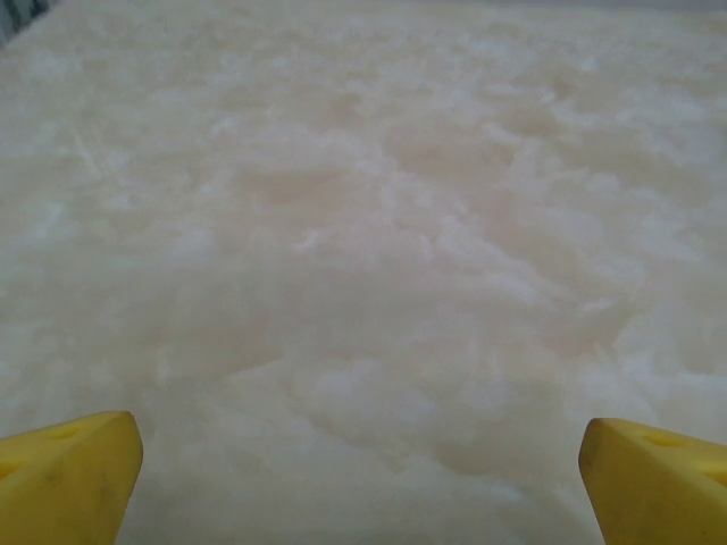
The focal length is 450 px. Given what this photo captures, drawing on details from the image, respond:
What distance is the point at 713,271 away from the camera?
188 mm

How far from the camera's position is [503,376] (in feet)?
0.502

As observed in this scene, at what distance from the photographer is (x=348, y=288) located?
0.176 metres

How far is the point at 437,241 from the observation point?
19.5 centimetres

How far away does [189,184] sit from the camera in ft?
0.708

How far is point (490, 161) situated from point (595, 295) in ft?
0.305

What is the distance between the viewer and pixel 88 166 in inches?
8.79

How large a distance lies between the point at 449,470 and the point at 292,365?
6.0 cm

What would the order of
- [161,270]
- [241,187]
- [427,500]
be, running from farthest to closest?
[241,187] → [161,270] → [427,500]

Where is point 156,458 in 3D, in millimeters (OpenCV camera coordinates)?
(-59, 54, 132)

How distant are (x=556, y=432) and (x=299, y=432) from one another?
8.1cm

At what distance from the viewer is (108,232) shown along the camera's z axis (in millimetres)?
193

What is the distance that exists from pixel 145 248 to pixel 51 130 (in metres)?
0.120

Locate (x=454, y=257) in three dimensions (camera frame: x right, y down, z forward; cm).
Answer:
(4.2, -0.8, 18.9)

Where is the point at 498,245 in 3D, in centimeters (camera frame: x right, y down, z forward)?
(6.2, -1.3, 19.4)

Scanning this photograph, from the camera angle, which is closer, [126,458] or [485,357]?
[126,458]

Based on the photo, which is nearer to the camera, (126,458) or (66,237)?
(126,458)

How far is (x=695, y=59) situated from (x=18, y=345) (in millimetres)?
452

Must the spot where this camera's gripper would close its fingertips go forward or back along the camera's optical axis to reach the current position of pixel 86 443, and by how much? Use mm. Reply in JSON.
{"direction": "back", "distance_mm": 17}

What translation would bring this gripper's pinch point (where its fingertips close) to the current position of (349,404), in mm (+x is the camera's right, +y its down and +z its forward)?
(-3, 7, 51)

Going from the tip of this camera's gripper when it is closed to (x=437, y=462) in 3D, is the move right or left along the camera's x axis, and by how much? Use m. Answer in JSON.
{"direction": "right", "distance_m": 0.024}

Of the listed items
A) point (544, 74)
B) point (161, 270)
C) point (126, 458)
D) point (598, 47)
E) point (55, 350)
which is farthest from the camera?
point (598, 47)

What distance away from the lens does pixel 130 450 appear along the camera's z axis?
0.298ft

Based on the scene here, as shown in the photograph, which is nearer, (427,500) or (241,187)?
(427,500)

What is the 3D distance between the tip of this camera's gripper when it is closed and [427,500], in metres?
0.048

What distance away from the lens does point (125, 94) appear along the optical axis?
0.890ft

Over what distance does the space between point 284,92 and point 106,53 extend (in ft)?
0.459
